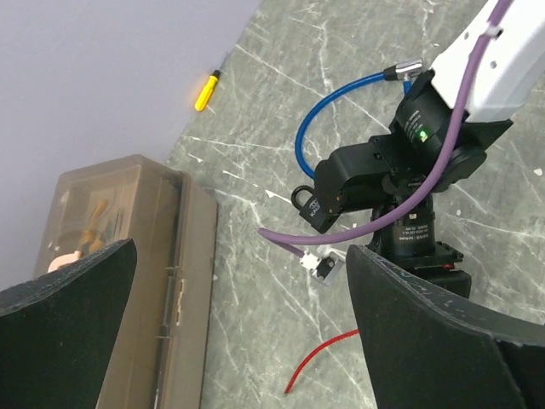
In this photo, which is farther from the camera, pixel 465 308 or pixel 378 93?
pixel 378 93

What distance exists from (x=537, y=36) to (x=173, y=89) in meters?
0.654

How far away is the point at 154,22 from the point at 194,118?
206 millimetres

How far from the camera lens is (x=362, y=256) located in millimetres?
131

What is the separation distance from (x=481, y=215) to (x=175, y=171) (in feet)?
1.492

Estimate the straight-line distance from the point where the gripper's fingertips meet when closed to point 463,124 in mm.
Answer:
236

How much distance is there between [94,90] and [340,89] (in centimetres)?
43.9

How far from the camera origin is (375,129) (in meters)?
0.610

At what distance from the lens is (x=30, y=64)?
0.545 meters

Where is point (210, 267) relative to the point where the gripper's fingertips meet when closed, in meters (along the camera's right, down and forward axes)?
(-0.096, 0.093, 0.492)

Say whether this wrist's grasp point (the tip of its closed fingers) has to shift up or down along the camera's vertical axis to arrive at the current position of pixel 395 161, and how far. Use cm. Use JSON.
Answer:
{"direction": "up", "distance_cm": 5.8}

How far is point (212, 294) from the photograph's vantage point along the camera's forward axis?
0.638m

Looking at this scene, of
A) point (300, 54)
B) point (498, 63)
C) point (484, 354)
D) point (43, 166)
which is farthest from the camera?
point (300, 54)

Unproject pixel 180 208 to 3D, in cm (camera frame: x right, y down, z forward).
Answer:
(-14.7, 0.6, 58.2)

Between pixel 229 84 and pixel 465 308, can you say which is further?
pixel 229 84

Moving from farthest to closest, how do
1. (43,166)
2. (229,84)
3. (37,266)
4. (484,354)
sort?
(229,84) > (43,166) > (37,266) > (484,354)

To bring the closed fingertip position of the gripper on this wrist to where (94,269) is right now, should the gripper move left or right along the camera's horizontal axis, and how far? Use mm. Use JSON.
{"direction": "left", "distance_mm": 41}

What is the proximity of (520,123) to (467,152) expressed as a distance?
28.2 cm

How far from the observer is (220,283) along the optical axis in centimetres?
63.9

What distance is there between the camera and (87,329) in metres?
0.105

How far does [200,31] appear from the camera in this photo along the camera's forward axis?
759 mm

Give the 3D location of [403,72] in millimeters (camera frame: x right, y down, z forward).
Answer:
(212, -214, 606)

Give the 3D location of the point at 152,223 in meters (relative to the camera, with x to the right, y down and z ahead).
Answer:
(-0.178, 0.028, 0.533)

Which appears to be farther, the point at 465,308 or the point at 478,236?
the point at 478,236

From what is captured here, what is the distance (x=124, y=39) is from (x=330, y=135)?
1.329 feet

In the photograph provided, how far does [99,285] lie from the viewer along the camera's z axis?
112mm

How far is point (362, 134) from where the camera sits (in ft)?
2.029
